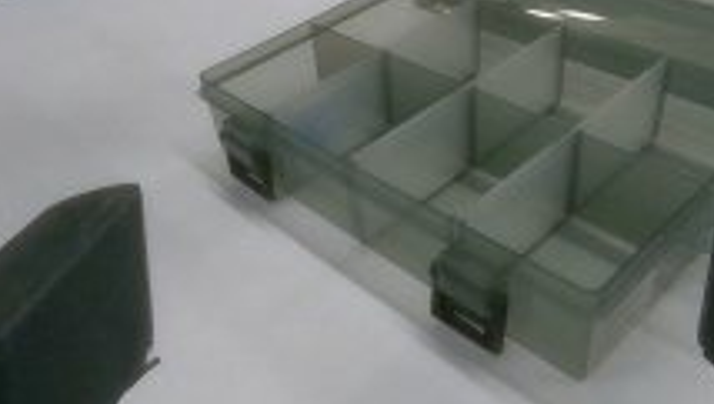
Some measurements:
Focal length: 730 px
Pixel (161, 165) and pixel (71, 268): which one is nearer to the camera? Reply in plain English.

Between pixel (161, 165) and pixel (71, 268), the lens is nearest to pixel (71, 268).

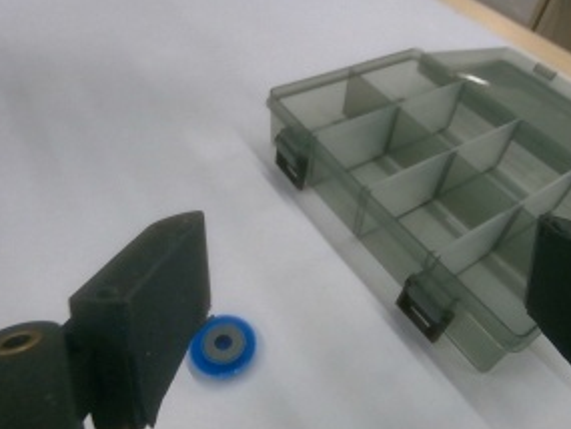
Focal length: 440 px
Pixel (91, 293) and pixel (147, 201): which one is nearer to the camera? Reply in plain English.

Between pixel (91, 293) and pixel (147, 201), the lens is nearest to pixel (91, 293).

